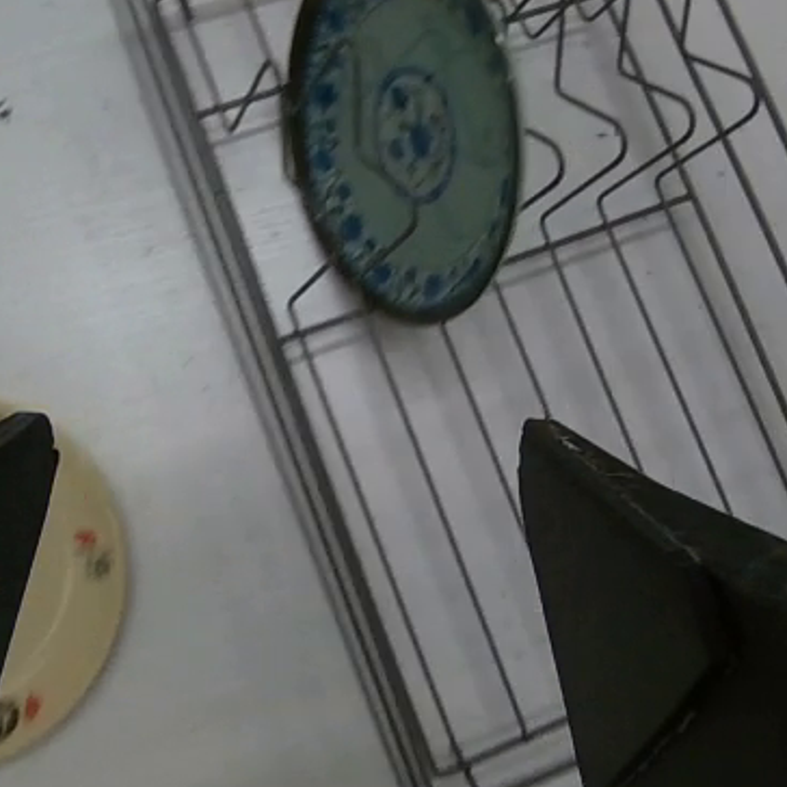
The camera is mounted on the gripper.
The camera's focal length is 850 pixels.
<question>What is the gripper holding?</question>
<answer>Nothing visible</answer>
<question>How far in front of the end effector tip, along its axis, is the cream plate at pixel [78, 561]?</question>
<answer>7.7 cm.</answer>
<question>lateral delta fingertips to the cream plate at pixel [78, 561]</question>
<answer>Left by 9.5 cm.</answer>
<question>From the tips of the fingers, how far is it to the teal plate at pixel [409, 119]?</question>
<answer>21.6 cm.</answer>
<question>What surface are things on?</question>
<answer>They are on a plain white surface.</answer>
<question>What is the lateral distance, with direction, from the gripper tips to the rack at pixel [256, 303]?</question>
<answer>Left by 2.1 cm.</answer>
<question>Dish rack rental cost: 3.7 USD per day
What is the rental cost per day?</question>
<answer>The rental cost is 3.7 USD per day.</answer>
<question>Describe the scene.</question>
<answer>A metal wire dish rack stands on a white surface, with a greenish plate with blue floral patterns held upright in it. A cream plate with small red and dark decorations lies to the left, partly out of view. Two dark gripper fingers reach in from the left and right edges.</answer>
